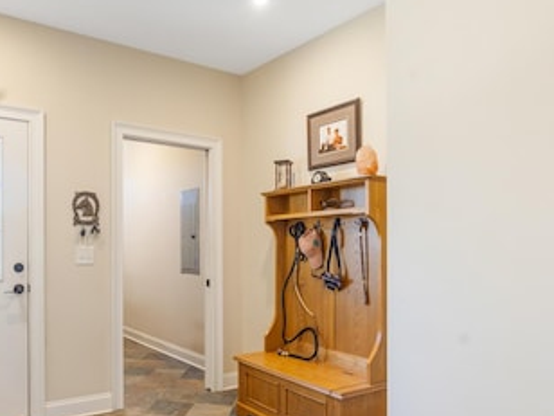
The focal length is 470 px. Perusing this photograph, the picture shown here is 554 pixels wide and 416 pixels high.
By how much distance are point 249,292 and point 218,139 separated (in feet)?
4.18

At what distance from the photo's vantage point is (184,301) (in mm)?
4698

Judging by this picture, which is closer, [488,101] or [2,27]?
[488,101]

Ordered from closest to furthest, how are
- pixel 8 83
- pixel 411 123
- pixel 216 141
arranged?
pixel 411 123 < pixel 8 83 < pixel 216 141

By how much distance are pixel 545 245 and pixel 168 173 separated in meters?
4.11

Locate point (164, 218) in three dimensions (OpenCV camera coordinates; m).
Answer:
(-1.27, 0.12, 5.11)

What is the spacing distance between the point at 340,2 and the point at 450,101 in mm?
1633

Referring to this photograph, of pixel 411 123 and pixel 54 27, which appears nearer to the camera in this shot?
pixel 411 123

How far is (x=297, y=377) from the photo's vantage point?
2756mm

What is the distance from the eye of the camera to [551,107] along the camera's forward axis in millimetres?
1471

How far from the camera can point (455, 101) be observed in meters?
1.69

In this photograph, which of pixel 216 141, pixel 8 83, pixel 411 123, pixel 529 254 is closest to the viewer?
pixel 529 254

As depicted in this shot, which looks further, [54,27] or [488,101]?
[54,27]

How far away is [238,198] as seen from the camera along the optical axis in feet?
13.0

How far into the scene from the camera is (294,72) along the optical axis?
3645 millimetres

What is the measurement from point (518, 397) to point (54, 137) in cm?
283

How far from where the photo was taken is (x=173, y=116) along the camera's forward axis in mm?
3618

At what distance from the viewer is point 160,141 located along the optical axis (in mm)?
3558

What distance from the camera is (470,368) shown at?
1584 mm

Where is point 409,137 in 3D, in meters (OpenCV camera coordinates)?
(0.44, -0.24, 1.81)

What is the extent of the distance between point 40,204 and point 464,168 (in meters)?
2.44

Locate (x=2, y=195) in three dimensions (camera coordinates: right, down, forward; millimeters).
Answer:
(-1738, -84, 2745)

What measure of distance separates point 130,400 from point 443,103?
293 cm
